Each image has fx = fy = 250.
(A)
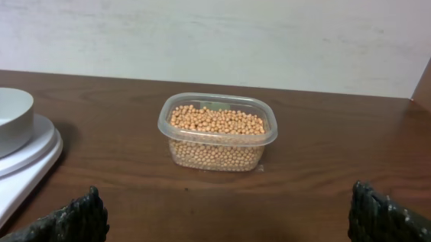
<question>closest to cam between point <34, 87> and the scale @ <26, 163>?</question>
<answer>The scale @ <26, 163> is the nearer one.</answer>
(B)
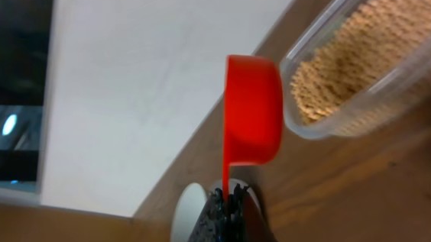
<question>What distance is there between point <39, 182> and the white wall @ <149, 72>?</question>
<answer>About 65.9 cm apart.</answer>
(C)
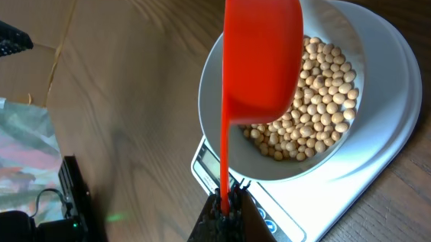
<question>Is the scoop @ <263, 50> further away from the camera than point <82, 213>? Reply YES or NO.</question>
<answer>NO</answer>
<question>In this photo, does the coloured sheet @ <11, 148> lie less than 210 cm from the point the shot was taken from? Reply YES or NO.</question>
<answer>YES</answer>
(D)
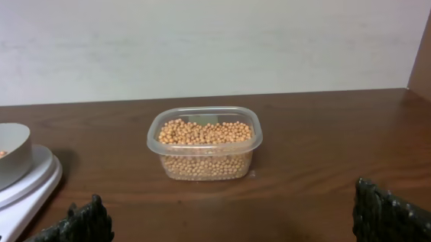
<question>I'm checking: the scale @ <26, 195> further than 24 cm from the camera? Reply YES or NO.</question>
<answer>YES</answer>
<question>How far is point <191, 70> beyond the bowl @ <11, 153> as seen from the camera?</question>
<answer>30.3 cm farther.</answer>
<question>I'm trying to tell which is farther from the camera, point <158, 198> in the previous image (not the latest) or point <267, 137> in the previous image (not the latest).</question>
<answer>Point <158, 198> in the previous image (not the latest) is more distant.</answer>
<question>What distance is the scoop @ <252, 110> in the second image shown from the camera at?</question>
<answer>10.0 cm or so.</answer>
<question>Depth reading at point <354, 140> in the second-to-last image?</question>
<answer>16.1 cm.</answer>
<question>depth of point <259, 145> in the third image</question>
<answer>It's roughly 19.9 cm from the lens.</answer>
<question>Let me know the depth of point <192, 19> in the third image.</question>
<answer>It's 35.8 cm away.</answer>
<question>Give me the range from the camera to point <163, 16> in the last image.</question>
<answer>54.7 cm or so.</answer>
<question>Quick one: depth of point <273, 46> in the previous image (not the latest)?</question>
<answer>8.9 cm from the camera.</answer>
